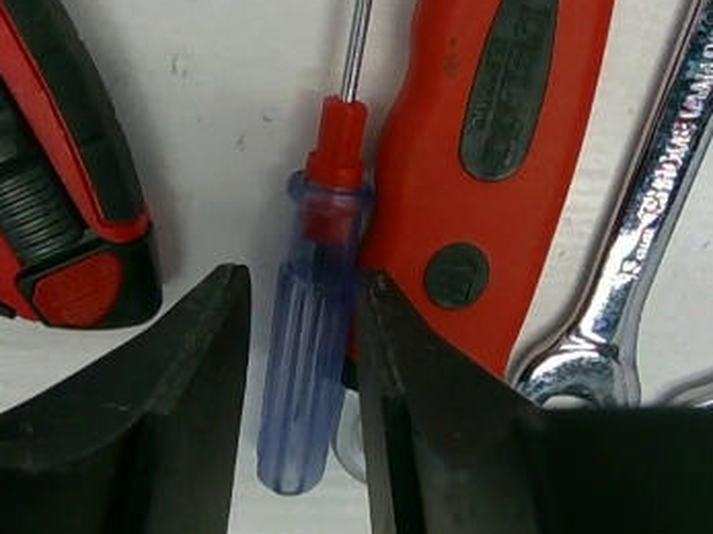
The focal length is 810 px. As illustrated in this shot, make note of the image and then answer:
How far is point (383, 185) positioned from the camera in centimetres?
14.5

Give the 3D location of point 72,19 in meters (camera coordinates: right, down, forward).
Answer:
(-0.050, -0.044, 0.137)

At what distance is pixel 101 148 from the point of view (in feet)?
0.438

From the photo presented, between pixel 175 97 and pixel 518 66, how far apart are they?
6.2 centimetres

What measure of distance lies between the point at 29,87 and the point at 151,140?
27 mm

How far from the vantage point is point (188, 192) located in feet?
0.501

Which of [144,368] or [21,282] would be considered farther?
[21,282]

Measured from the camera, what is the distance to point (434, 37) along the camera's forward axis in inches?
5.24

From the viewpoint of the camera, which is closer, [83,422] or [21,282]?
[83,422]

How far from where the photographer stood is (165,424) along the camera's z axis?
0.267ft

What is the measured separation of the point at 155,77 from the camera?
14.3cm

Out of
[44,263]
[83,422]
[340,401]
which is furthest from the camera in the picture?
[340,401]

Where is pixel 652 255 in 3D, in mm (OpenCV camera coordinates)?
(61, -3, 168)

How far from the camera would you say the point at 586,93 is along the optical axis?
0.455 feet

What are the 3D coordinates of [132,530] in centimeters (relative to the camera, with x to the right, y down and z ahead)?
(-1.9, 2.2, 7.0)

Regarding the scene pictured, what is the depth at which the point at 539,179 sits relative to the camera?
0.144 meters

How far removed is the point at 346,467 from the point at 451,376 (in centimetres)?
9.2

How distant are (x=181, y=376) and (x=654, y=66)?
0.109 meters

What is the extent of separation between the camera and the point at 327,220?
0.479 feet

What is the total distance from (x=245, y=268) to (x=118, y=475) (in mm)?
84

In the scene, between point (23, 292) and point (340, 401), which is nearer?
point (23, 292)

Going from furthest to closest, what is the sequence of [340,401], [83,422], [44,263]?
[340,401] → [44,263] → [83,422]

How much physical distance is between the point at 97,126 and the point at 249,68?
30 mm
